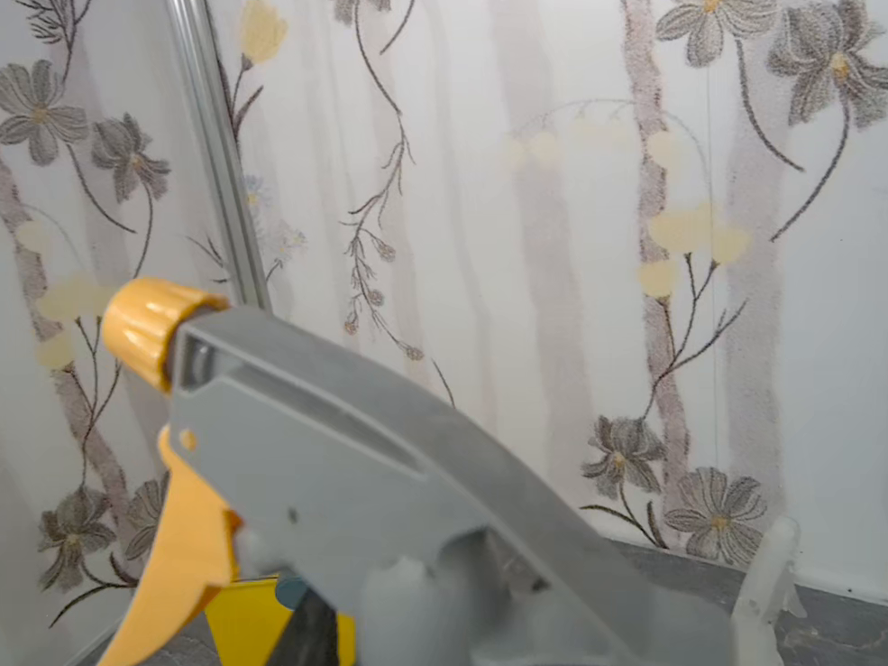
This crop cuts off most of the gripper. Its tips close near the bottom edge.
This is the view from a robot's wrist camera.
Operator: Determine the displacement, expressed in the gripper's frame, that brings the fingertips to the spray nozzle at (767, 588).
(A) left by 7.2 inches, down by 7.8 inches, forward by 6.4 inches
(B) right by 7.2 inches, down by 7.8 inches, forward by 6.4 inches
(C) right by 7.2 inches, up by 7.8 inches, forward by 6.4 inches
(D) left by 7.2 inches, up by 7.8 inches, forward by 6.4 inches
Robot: B
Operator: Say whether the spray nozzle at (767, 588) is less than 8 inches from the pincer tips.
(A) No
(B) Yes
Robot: A
